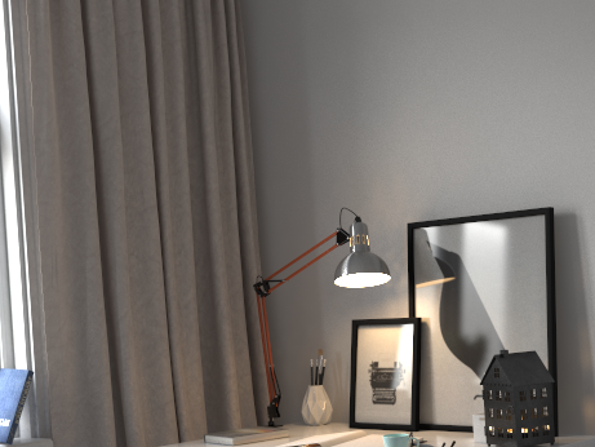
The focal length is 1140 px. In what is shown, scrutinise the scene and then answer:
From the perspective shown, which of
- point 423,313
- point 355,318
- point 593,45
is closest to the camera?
point 593,45

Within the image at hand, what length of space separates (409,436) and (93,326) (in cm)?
103

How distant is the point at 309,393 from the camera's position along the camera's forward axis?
3.63m

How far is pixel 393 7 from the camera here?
11.7ft

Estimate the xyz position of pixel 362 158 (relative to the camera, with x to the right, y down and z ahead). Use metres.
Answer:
(0.20, -0.20, 3.64)

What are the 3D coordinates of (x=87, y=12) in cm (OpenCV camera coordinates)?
(-64, -63, 350)

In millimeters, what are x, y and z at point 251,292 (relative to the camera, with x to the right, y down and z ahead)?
(-156, 233, 3838)

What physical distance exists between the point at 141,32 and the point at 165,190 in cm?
49

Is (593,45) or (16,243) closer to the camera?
(593,45)

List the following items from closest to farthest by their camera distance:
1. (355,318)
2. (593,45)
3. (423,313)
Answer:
(593,45) → (423,313) → (355,318)

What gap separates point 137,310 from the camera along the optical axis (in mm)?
3531

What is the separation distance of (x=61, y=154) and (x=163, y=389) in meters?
0.78

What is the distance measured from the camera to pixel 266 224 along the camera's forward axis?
395cm

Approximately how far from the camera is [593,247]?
10.1ft

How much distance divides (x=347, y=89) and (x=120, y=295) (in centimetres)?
97

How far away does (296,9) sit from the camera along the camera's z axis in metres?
3.84

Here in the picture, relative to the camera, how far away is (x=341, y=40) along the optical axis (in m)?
3.70

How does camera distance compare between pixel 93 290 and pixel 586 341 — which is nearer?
pixel 586 341

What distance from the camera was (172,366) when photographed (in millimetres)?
3573

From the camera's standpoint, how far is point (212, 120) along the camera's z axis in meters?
3.77

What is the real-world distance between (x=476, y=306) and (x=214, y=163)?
102cm

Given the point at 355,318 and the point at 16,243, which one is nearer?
the point at 16,243

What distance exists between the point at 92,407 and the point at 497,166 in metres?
1.38
